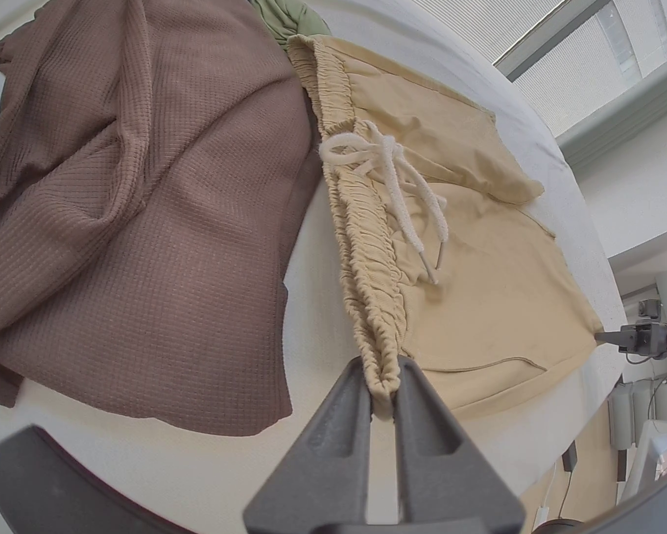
* **the surface at (x=477, y=135) behind the surface at (x=213, y=341) (depth):** 0.23 metres
* **the surface at (x=149, y=136) depth:** 0.11 metres
* **3D distance between the surface at (x=609, y=217) and the surface at (x=376, y=203):** 2.22 metres
* **distance from camera to the surface at (x=558, y=315):** 0.28 metres
* **the surface at (x=609, y=217) range from camera:** 1.15 metres
* **the surface at (x=376, y=203) depth (from camera):** 0.14 metres
